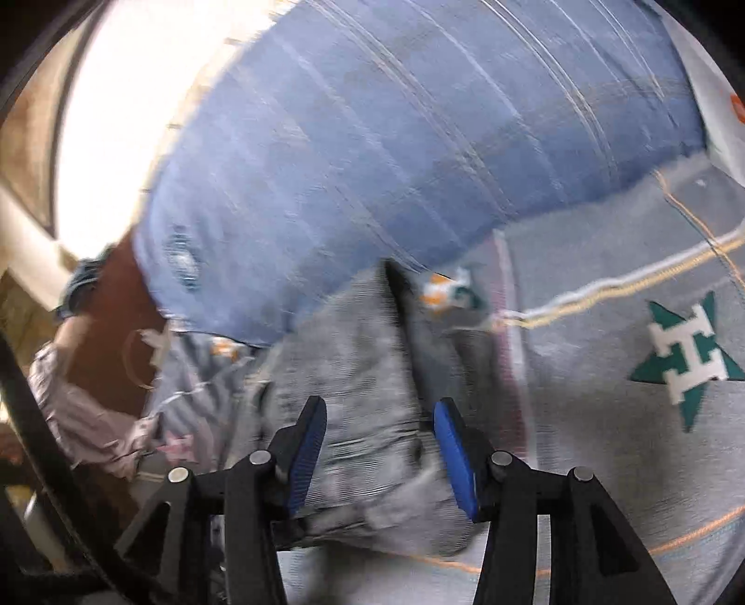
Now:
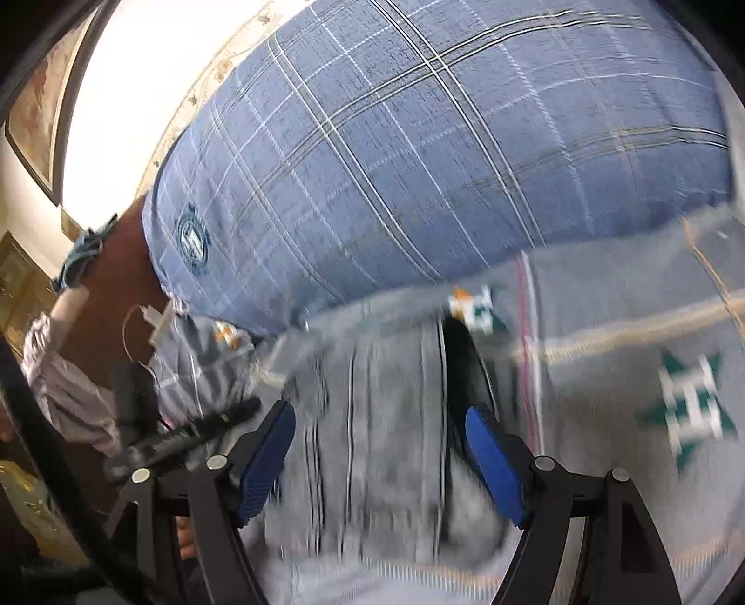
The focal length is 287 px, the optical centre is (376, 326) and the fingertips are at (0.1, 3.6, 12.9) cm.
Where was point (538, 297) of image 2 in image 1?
[514, 269]
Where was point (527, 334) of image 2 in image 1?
[505, 306]
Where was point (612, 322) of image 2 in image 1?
[593, 282]
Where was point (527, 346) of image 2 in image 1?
[505, 318]
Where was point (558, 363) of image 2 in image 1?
[537, 330]
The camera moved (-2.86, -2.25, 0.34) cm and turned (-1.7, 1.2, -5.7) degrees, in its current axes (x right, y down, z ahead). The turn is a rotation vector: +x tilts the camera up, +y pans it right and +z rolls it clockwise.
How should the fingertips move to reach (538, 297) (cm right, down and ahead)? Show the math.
Same point in image 1: (514, 269)
Lens distortion: too large to triangulate
Depth ≈ 27.1 cm
Right of the camera ≈ 17.2 cm
Down from the camera ≈ -3.1 cm
Offset = (right, down, depth) - fingertips = (17.2, -3.1, 27.1) - (0.1, 3.6, 12.9) = (17.1, -6.7, 14.2) cm
Would the fingertips close on that exact spot? no
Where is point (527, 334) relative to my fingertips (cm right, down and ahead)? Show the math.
Same point in image 1: (505, 306)
Lens distortion: too large to triangulate
Depth ≈ 25.0 cm
Right of the camera ≈ 14.6 cm
Down from the camera ≈ 0.8 cm
Offset = (right, down, depth) - fingertips = (14.6, 0.8, 25.0) - (0.1, 3.6, 12.9) = (14.5, -2.8, 12.1) cm
Would the fingertips close on that exact spot? no
